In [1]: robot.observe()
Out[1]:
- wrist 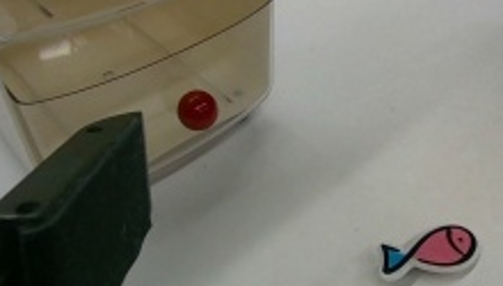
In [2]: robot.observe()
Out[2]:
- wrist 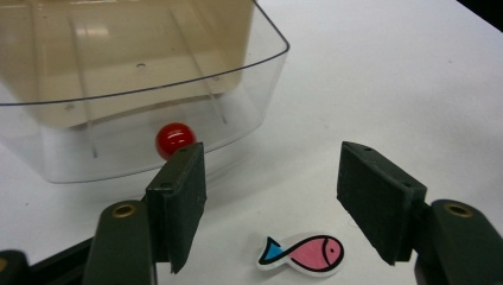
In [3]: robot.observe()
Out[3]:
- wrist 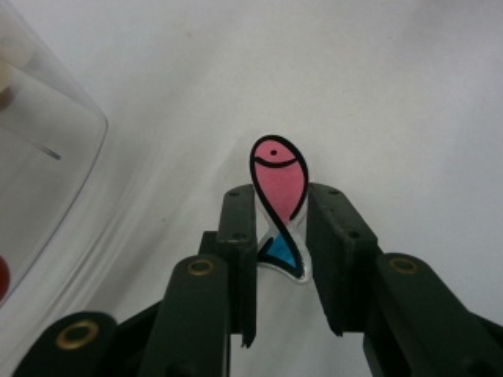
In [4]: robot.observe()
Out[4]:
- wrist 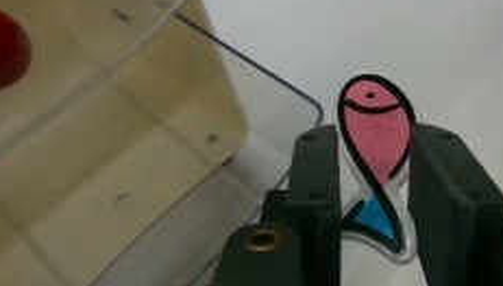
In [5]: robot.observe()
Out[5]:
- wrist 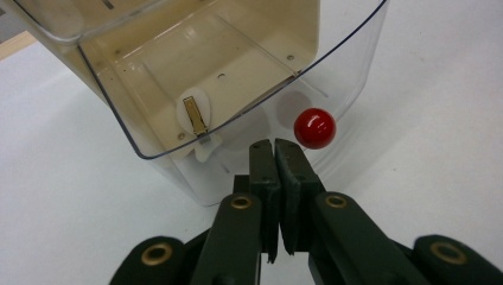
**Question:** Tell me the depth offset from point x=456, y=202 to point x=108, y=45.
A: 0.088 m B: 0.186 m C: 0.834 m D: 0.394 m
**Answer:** A

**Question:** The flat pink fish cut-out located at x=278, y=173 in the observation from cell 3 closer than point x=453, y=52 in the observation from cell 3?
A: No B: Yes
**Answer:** B

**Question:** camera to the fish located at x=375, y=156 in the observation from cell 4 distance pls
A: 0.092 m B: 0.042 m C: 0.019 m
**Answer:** A

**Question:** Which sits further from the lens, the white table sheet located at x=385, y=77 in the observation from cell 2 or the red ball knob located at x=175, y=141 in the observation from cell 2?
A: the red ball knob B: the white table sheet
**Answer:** B

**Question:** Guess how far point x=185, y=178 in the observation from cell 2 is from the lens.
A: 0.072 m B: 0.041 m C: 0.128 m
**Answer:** A

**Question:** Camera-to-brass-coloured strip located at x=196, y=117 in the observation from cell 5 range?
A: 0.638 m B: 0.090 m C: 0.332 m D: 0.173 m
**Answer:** D

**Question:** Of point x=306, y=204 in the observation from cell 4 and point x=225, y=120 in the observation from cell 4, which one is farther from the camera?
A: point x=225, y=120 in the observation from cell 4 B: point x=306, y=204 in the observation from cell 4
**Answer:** A

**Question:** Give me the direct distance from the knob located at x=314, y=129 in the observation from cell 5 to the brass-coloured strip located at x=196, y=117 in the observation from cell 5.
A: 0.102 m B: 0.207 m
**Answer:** A

